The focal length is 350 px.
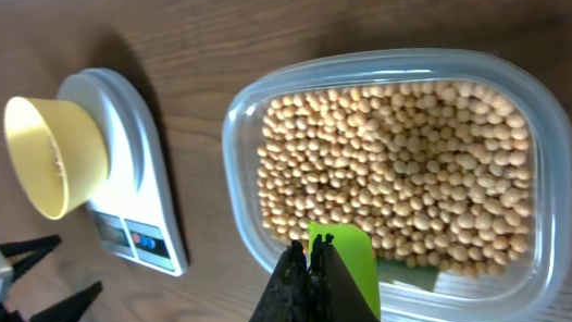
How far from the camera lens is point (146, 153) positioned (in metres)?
0.340

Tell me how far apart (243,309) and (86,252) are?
310 millimetres

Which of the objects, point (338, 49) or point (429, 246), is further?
point (338, 49)

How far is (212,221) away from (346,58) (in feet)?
0.786

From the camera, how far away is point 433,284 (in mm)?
168

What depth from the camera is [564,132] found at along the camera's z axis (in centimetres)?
11.3

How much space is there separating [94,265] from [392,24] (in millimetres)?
531

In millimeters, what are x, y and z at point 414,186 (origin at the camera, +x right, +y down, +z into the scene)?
(67, 13, 182)

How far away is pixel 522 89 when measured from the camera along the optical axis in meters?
0.117

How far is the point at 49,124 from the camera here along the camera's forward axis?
30.2cm

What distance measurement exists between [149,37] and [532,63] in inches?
11.91

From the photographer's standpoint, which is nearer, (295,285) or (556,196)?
(295,285)

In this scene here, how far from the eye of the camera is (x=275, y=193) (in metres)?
0.209

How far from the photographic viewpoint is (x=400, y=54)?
0.137 metres

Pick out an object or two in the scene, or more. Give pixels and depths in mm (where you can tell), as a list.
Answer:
- beans (400, 171): 183 mm
- bowl (52, 155)
- clear tub (558, 160)

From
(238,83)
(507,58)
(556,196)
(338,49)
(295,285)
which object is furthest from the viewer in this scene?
(238,83)

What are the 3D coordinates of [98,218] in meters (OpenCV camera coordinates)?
(-0.227, 0.069, 0.437)

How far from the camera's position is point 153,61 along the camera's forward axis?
33.2cm
